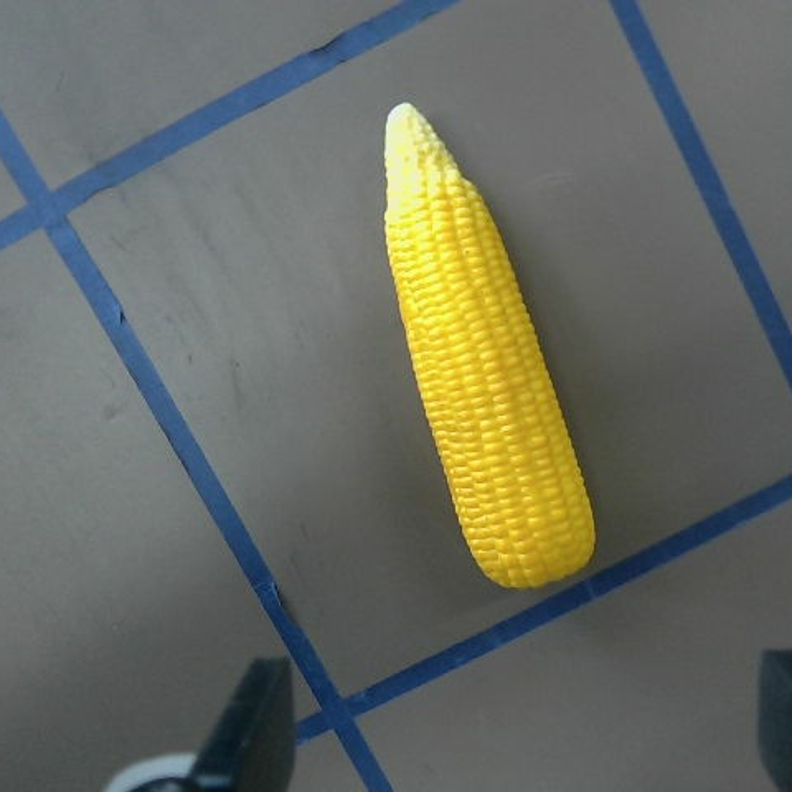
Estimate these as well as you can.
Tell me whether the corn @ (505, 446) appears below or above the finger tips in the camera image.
above
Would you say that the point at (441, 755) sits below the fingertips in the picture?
yes
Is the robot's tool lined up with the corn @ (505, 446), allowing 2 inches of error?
yes
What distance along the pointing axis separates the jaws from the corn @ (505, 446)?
~4.5 inches
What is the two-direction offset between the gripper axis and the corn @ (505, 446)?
right 0.1 inches, then up 1.1 inches
